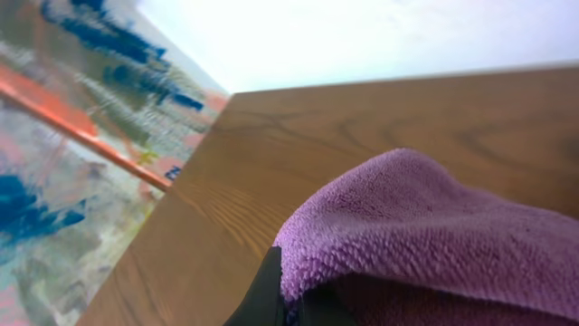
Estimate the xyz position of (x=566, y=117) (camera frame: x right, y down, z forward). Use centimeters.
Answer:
(28.3, -4.5, 29.4)

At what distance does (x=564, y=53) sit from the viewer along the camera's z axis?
0.319 m

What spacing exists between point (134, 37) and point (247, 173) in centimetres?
55.5

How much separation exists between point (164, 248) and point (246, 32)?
54.2cm

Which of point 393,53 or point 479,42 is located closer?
point 479,42

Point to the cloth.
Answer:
(434, 225)

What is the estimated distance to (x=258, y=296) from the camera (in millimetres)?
63

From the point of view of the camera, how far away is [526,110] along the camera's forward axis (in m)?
0.324

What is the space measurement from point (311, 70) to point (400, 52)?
214mm

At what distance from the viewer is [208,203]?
68.4cm

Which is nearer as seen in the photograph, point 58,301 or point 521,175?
point 521,175

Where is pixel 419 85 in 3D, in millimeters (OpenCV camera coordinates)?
(205, -118, 452)

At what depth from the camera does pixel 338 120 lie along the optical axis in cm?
53.4

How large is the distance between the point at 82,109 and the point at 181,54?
12.58 inches

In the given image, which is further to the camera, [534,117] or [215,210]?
[215,210]

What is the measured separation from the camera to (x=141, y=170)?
36.35 inches

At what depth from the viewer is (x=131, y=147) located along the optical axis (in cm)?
89.6

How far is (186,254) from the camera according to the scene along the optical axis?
0.621m
